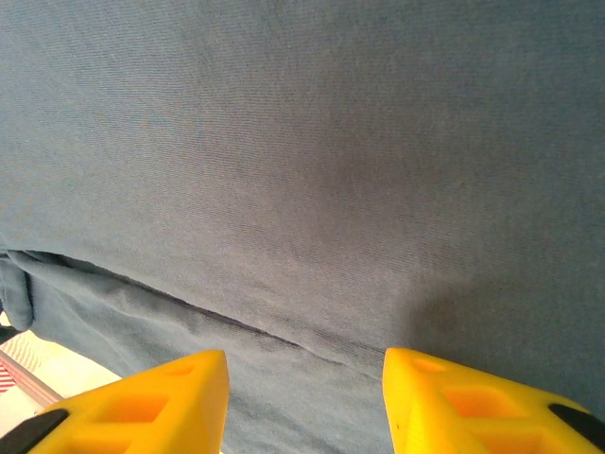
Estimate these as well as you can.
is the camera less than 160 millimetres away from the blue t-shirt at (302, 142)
Yes
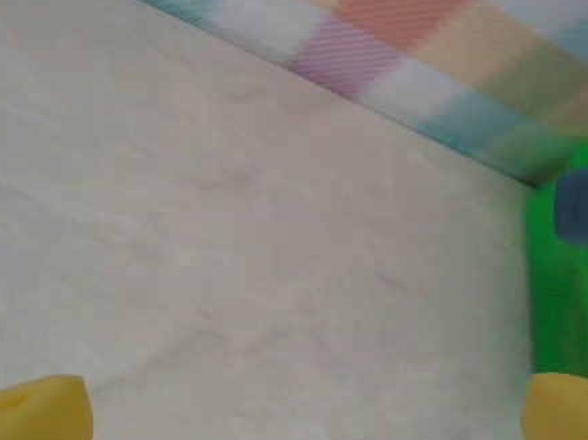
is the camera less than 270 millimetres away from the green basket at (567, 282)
No
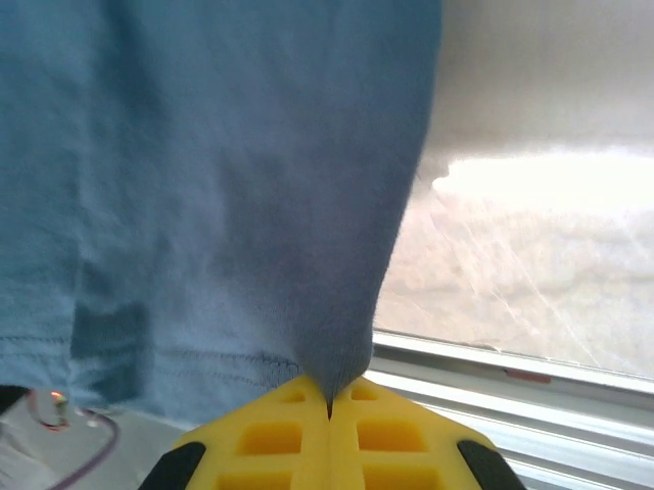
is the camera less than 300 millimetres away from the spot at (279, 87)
Yes
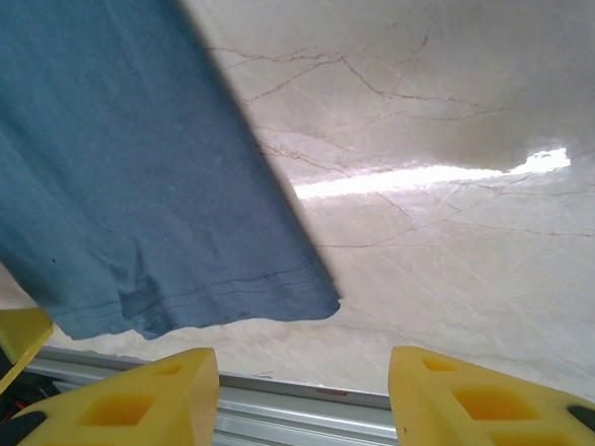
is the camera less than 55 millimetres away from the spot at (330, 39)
No
